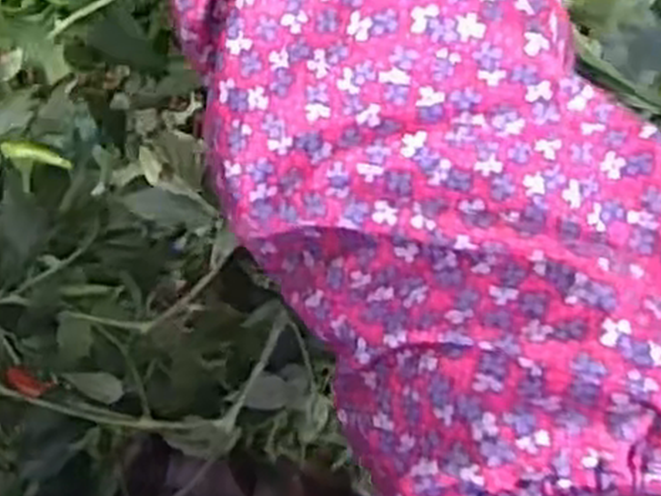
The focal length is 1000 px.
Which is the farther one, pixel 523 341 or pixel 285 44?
pixel 285 44

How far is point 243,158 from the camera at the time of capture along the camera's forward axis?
12.75 inches

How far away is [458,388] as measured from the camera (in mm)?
281

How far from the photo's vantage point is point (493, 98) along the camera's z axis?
12.13 inches

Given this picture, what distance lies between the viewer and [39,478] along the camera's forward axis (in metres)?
0.406

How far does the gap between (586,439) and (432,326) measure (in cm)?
5.1

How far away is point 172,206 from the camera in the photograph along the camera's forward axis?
418 millimetres

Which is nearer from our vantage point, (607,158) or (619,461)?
(619,461)

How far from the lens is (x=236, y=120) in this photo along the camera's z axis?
1.057ft

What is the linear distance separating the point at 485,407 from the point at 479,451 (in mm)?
12

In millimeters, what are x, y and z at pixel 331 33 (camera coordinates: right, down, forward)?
(0, -66, 310)

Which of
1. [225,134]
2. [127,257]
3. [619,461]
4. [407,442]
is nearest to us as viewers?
[619,461]

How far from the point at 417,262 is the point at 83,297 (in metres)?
0.189

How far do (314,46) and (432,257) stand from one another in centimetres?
7.5

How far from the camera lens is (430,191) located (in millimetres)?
315

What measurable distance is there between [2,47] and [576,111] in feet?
0.640

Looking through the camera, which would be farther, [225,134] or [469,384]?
[225,134]

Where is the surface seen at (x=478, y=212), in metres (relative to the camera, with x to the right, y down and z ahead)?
(0.045, -0.011, 0.315)

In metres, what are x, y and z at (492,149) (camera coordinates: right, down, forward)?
(0.049, -0.030, 0.317)

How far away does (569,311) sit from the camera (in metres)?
0.277

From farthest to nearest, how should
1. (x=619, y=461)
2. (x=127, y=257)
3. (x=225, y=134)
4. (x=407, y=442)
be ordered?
(x=127, y=257) → (x=225, y=134) → (x=407, y=442) → (x=619, y=461)

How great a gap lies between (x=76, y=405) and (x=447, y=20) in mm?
225

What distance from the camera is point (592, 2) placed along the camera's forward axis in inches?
13.20
